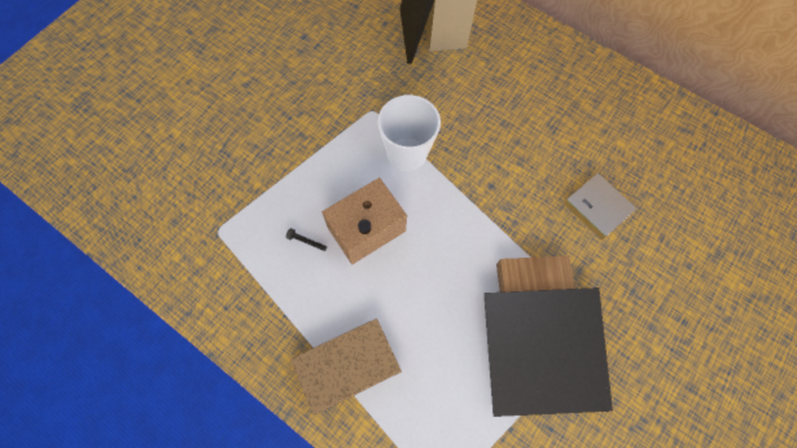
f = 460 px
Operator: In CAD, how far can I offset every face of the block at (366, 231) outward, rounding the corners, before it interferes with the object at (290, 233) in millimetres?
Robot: 14 mm.
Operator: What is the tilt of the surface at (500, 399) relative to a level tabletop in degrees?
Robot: 11 degrees.
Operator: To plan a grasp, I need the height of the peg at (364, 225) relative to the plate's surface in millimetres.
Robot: 10 mm.
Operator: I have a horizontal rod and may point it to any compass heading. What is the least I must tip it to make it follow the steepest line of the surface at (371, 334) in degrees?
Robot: 0 degrees.
